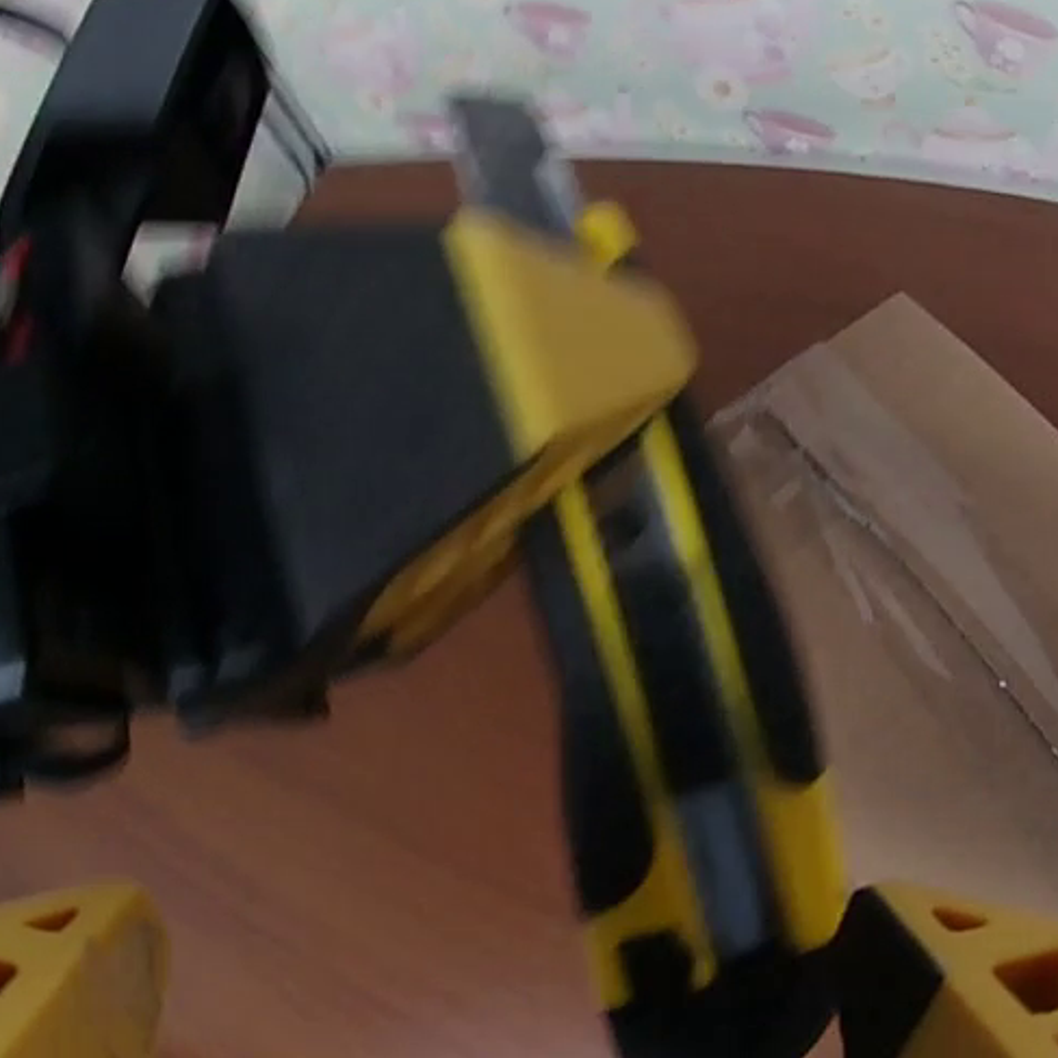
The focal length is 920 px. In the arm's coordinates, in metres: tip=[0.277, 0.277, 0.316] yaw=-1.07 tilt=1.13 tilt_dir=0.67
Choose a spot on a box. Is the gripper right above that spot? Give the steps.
Box: pixel (1026, 653)
Going straight down, the gripper lands at: (618, 950)
Offset right in the image ≈ 0.091 m
Offset up in the image ≈ 0.069 m
Image right, in the arm's axes = (cos(yaw), sin(yaw)) = (cos(-1.07), sin(-1.07)) = (0.480, -0.877)
Image up, in the arm's axes = (-sin(yaw), cos(yaw)) = (0.877, 0.480)
Move = offset right · image right + offset up · image up = 0.091 · (0.480, -0.877) + 0.069 · (0.877, 0.480) = (0.104, -0.047) m
New position = tip + move = (0.277, 0.277) + (0.104, -0.047) = (0.381, 0.230) m
Distance to move = √(0.104² + (-0.047)²) = 0.114 m
Lined up (within 0.02 m)? 0.114 ≥ 0.02, so no
